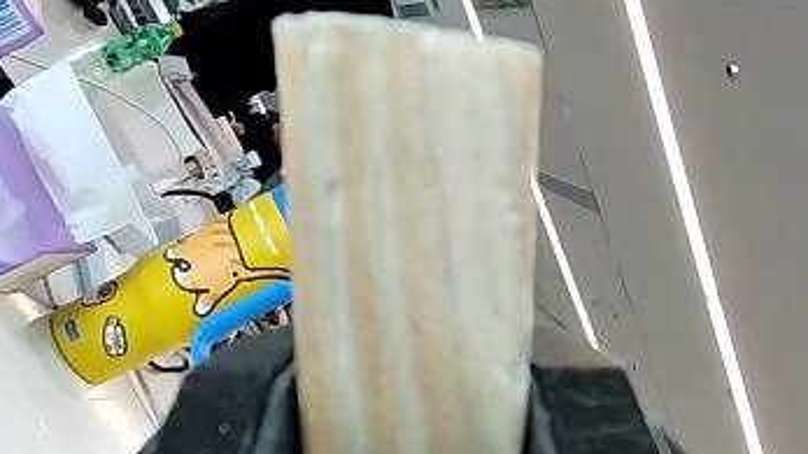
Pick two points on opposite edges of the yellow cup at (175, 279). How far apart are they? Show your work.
Physical size: about 6.5 cm
Endpoints: (157, 250), (203, 323)
Apparent size = sqrt((203 - 157)^2 + (323 - 250)^2) = 86 px
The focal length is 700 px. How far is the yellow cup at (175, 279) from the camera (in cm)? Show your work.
Distance from the camera = focal length * physical size / apparent size = 700 * 6.5 / 86 = 52.9 cm
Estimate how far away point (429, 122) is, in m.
0.069
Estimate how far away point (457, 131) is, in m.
0.069
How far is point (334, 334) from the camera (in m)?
0.071
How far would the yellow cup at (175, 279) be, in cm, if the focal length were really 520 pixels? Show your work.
Distance from the camera = focal length * physical size / apparent size = 520 * 6.5 / 86 = 39.3 cm
